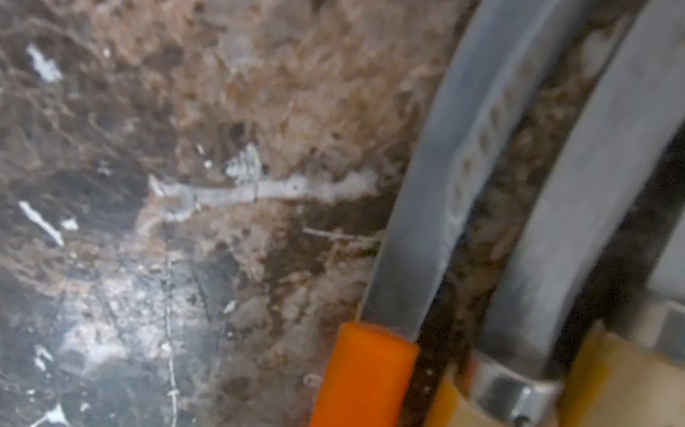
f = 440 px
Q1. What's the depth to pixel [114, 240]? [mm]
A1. 83 mm

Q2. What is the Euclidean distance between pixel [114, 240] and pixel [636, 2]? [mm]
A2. 96 mm

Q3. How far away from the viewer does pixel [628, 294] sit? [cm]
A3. 8.6 cm

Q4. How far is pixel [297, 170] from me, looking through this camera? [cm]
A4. 8.2 cm

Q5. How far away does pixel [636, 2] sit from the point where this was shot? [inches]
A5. 3.1 in

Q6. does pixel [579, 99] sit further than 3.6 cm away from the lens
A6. yes

